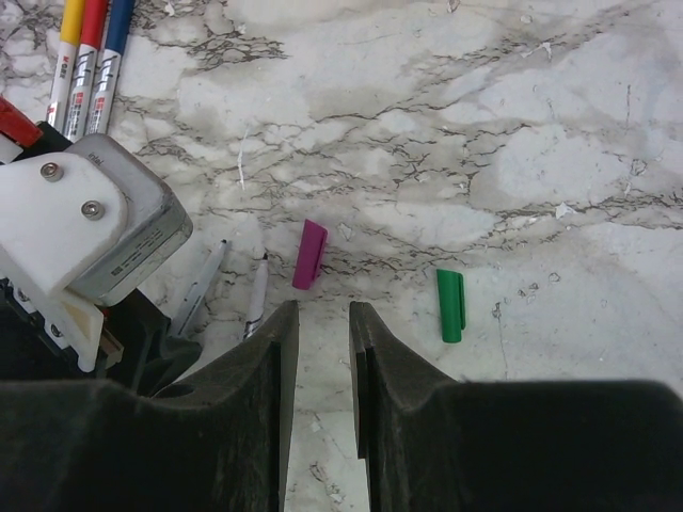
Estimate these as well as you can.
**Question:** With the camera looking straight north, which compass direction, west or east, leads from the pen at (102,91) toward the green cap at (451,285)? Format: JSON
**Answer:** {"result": "east"}

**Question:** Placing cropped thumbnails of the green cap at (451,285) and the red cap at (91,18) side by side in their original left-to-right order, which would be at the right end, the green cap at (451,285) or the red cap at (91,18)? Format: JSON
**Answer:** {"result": "the green cap"}

